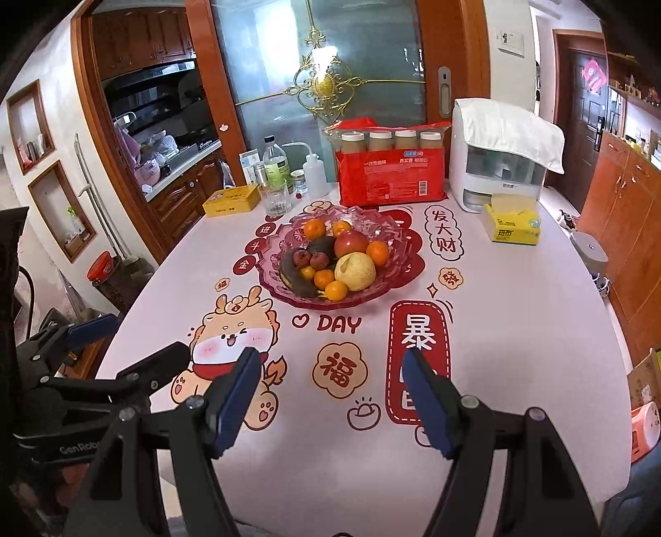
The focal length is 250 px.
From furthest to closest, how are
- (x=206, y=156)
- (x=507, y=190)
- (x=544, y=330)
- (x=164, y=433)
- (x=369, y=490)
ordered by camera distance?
(x=206, y=156), (x=507, y=190), (x=544, y=330), (x=369, y=490), (x=164, y=433)

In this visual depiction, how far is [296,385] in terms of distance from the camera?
345 mm

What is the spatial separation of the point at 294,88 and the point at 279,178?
0.990 feet

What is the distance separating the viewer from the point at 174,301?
19.80 inches

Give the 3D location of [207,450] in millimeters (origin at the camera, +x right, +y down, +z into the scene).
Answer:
(-41, 54, 62)

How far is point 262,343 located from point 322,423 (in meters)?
0.168

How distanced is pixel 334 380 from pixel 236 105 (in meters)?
0.846

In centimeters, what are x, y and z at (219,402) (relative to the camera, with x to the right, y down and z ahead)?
(-4.1, 4.3, 7.9)

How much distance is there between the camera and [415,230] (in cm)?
55.0

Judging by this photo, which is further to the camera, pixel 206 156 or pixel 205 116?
pixel 205 116

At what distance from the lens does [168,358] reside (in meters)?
0.118

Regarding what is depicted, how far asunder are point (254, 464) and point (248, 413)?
0.079 m

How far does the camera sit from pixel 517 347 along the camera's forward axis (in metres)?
0.320

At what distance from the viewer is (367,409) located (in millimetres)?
307

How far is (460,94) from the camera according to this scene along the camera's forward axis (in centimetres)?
48.3

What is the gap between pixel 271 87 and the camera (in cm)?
59.4

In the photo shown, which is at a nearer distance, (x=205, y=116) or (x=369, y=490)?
(x=369, y=490)
